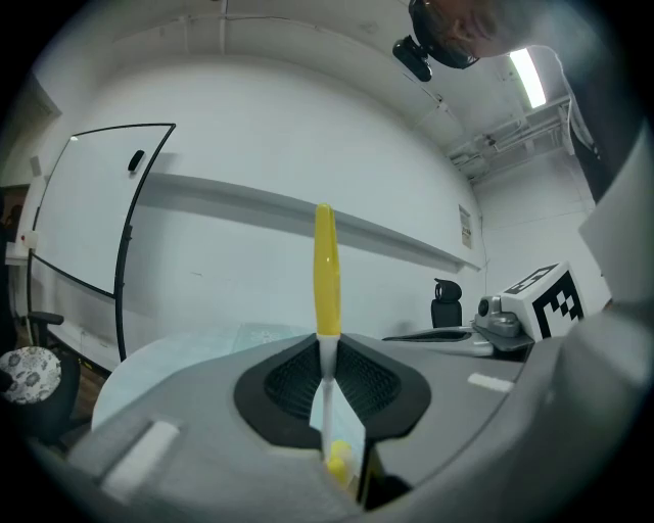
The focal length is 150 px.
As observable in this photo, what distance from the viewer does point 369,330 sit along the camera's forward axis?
1.210 metres

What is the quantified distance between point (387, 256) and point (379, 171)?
0.775m

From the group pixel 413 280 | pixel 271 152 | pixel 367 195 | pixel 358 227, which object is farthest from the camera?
pixel 413 280

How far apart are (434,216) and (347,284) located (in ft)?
4.203

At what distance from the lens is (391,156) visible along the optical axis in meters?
1.307

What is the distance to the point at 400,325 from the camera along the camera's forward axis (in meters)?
1.357

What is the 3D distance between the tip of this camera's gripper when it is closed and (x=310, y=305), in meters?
0.976

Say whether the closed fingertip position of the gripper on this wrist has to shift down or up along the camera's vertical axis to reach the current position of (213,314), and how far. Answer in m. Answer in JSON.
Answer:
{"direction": "down", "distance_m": 0.293}

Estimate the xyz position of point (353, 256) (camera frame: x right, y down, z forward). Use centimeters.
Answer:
(20.2, -1.0, 121.4)

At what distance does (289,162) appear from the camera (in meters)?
0.899

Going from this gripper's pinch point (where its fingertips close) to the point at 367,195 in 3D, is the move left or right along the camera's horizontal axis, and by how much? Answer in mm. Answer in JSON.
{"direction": "right", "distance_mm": 298}

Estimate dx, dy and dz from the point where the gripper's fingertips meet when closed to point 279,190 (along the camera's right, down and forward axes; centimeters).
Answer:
(-29.7, -46.0, 74.9)

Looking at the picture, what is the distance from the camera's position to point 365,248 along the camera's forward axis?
1.269m

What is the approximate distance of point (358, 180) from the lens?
1103 mm

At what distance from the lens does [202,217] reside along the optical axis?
81.4cm

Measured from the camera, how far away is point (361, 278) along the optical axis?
1225mm

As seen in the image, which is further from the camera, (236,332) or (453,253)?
(453,253)

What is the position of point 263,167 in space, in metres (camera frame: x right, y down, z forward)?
(-0.398, -0.564, 0.830)

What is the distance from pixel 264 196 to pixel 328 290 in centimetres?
98.9

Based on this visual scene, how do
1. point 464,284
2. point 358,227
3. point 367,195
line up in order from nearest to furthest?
point 367,195, point 358,227, point 464,284

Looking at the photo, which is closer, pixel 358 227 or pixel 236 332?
pixel 236 332

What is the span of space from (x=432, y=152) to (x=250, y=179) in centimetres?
244.1

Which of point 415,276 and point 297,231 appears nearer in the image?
point 297,231

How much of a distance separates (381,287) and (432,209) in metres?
1.080

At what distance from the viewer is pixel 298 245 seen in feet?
3.448

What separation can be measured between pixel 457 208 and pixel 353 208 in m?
1.904

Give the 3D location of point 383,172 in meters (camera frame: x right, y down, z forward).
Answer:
(0.500, -0.771, 1.228)
